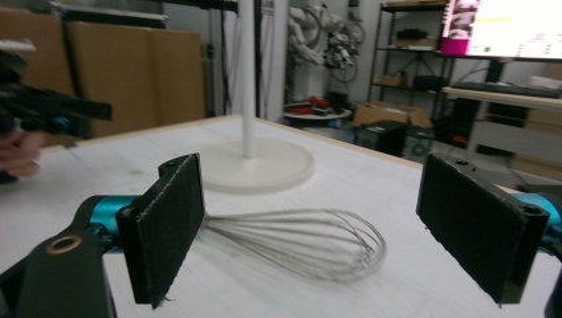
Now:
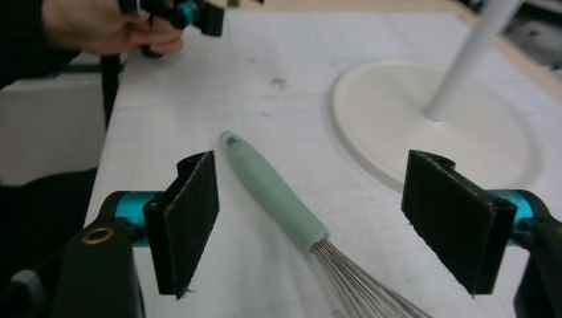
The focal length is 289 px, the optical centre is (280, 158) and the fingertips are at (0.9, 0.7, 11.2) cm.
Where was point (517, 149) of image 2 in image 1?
[299, 158]
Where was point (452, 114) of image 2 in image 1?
[260, 154]
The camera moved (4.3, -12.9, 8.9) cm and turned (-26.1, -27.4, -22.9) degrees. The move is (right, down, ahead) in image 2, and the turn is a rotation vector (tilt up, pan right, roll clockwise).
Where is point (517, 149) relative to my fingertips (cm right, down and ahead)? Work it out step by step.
Same point in image 1: (299, 158)
Lens distortion: small
Corrected for the turn = (299, 158) rotated by (26.1, 27.4, 22.9) degrees = (495, 49)
Parallax in y = 49 - 149 = -100 px
Pixels from centre = 49 - 158 = -109 px
Depth = (focal length · move down - pixels from centre · move ahead) / parallax = (289 · (-12.9) - (-109) · 8.9) / (-100) = (-3728.1 - (-970.1)) / (-100) = -2758 / (-100) = 27.6 cm
Right of the camera ≈ 22.9 cm
Down from the camera ≈ -0.9 cm
From the fingertips = (right, down, depth) - fingertips = (22.9, -0.9, 27.6) - (0.9, 0.7, 11.2) = (22.0, -1.6, 16.4) cm
Would closing now pinch that exact spot? no
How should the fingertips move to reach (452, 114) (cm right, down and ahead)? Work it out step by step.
Same point in image 1: (260, 154)
Lens distortion: small
Corrected for the turn = (260, 154) rotated by (26.1, 27.4, 22.9) degrees = (446, 28)
Parallax in y = 28 - 114 = -86 px
Pixels from centre = 28 - 158 = -130 px
Depth = (focal length · move down - pixels from centre · move ahead) / parallax = (289 · (-12.9) - (-130) · 8.9) / (-86) = (-3728.1 - (-1157)) / (-86) = -2571.1 / (-86) = 29.9 cm
Right of the camera = (x - centre x) · depth / focal length = (452 - 280) · 29.9 / 289 = 17.8 cm
Down from the camera = (y - centre y) · depth / focal length = (114 - 158) · 29.9 / 289 = -4.6 cm
From the fingertips = (right, down, depth) - fingertips = (17.8, -4.6, 29.9) - (0.9, 0.7, 11.2) = (16.9, -5.3, 18.7) cm
Would closing now pinch that exact spot? no
